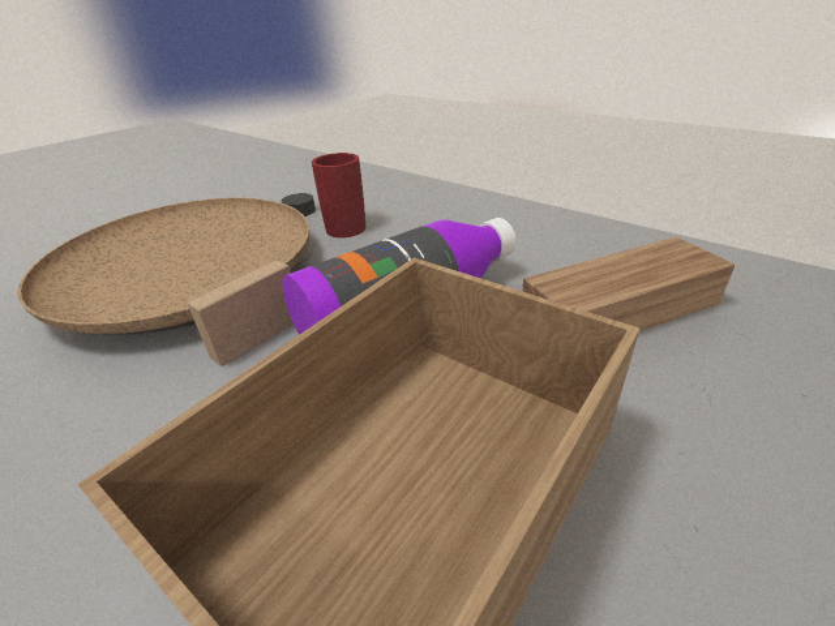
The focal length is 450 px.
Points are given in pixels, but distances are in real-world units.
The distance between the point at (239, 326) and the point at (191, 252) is 16.6 cm.
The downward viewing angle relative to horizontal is 35 degrees.
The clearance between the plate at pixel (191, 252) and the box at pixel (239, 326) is 1.3 cm.
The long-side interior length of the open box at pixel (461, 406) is 16.6 cm.
